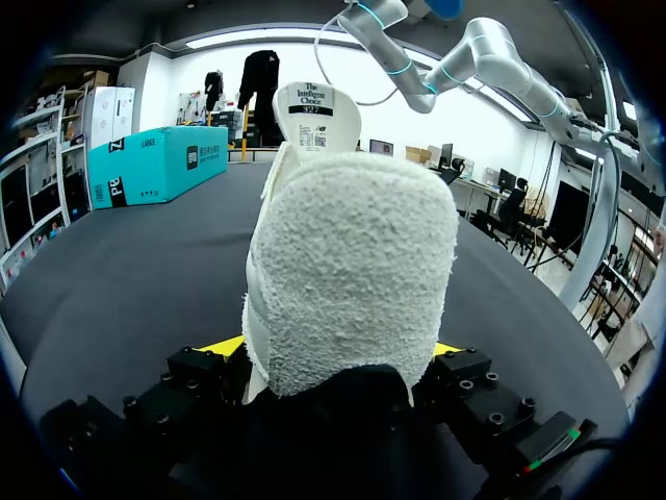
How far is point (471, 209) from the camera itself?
357.6 cm

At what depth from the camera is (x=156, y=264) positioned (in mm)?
181

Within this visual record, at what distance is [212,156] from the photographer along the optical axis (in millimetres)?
534

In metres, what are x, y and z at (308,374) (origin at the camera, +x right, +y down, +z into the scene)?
(-0.007, 0.035, 0.058)

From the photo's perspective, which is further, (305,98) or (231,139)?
(231,139)

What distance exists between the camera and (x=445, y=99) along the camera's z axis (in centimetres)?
257.4

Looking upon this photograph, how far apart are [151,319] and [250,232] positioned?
0.557ft

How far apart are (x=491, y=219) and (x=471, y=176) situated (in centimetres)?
125.1

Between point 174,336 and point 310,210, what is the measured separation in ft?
0.465

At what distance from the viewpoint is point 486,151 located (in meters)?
3.038

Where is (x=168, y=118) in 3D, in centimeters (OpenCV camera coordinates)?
(-253.6, -214.0, 220.3)

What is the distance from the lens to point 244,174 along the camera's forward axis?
0.617m

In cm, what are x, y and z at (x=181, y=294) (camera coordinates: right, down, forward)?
(-12.7, 3.3, 15.4)

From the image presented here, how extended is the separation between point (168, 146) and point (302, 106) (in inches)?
14.27

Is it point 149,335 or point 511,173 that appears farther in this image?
point 511,173

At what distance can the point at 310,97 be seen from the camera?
118 mm

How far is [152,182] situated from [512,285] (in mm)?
647

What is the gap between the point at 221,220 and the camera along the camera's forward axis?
0.961 ft

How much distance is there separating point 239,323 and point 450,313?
178mm

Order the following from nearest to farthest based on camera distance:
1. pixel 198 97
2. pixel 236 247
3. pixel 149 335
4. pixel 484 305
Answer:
pixel 149 335 → pixel 484 305 → pixel 236 247 → pixel 198 97

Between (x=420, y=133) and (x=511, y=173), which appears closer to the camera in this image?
(x=420, y=133)

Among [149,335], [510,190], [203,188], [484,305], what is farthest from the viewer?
[510,190]

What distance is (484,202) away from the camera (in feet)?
11.286
